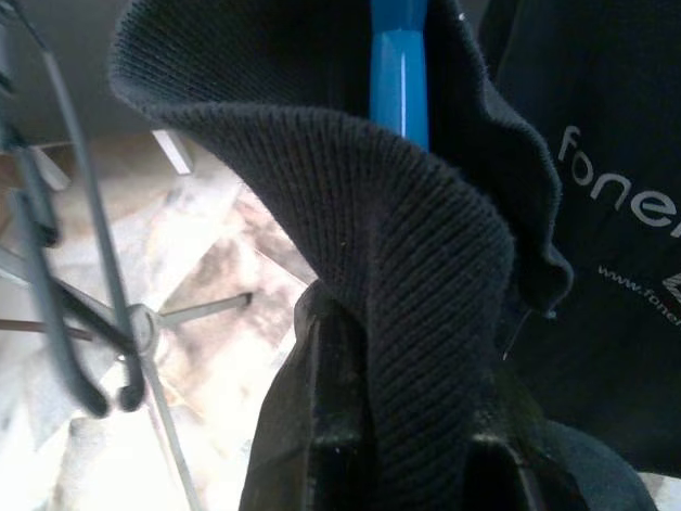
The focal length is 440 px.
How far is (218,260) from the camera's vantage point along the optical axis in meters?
1.04

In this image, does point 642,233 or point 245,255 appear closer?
point 642,233

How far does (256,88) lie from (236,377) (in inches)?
33.29

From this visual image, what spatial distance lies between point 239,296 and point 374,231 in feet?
2.92

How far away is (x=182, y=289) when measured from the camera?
1005mm

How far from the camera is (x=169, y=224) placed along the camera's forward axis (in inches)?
44.79

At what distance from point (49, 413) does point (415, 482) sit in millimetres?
1058

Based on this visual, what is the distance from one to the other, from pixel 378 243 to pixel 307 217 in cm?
1.2

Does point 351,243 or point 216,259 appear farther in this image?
point 216,259

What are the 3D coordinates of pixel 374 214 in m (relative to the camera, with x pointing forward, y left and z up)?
(0.060, -0.005, 0.006)

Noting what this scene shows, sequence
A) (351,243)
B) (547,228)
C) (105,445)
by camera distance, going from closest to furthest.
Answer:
1. (351,243)
2. (547,228)
3. (105,445)

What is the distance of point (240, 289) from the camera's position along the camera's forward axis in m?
0.98

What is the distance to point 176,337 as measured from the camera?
36.71 inches

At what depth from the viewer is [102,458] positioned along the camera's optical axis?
2.661 ft

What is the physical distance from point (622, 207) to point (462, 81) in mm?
294

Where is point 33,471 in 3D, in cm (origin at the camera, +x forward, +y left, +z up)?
(82.0, 57.5, -40.4)

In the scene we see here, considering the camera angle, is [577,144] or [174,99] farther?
[577,144]

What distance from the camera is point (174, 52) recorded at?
7.2 centimetres

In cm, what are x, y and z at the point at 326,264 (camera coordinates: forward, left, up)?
(6.7, 0.2, -0.1)

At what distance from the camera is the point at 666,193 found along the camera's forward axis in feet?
0.92

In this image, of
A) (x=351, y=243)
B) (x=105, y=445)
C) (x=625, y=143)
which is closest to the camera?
(x=351, y=243)

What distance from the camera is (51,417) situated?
2.868 feet

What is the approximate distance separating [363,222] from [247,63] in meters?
0.04
